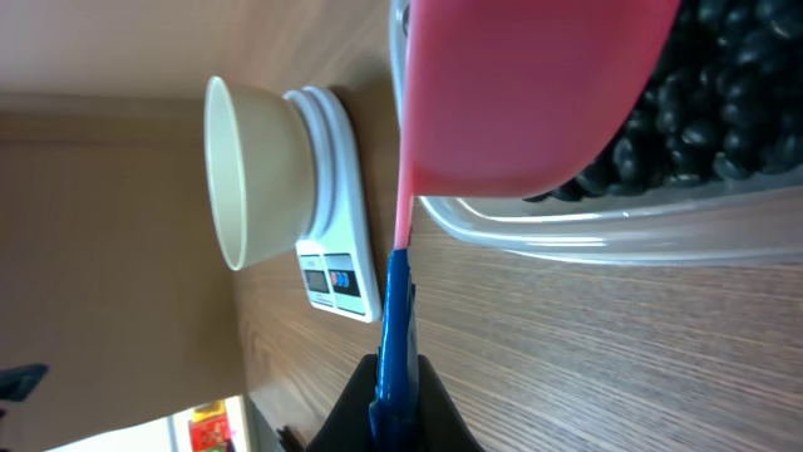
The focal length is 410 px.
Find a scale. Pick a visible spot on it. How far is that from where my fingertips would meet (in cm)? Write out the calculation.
Where the fingertips would meet: pixel (396, 374), depth: about 9.5 cm
Scale: pixel (333, 249), depth: about 36.9 cm
Ahead = object depth - fingertip depth = 36.9 - 9.5 = 27.4 cm
Right of the fingertips: about -5.8 cm
Down from the fingertips: about -1.3 cm
Distance = sqrt(ahead^2 + right^2 + down^2) = sqrt(27.4^2 + (-5.8)^2 + (-1.3)^2) = 28.0 cm
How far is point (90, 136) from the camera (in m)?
0.93
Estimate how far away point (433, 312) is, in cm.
28.7
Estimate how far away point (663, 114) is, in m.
0.12
